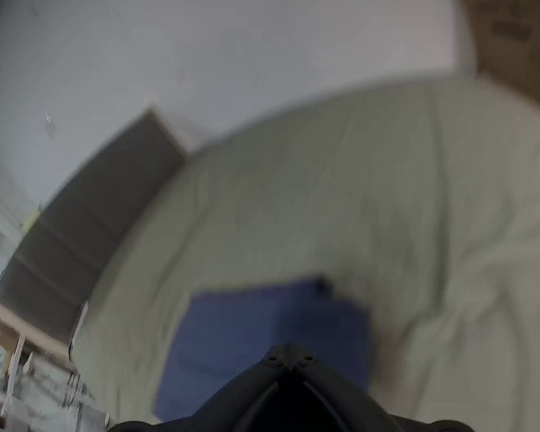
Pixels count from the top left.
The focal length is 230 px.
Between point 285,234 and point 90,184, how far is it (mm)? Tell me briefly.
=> Measured in 3D, the distance from point 90,184 to point 285,234 is 876 millimeters.
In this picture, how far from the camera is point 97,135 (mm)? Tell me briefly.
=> Looking through the camera, point 97,135 is about 1353 millimeters away.
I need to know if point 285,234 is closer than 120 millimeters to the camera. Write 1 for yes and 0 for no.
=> 0
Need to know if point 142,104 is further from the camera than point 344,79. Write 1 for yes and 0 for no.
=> 1
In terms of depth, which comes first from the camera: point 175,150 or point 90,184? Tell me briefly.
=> Of point 175,150 and point 90,184, the one in front from the camera's view is point 90,184.
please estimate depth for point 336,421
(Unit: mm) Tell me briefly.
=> The z-distance from the camera to point 336,421 is 48 millimeters.
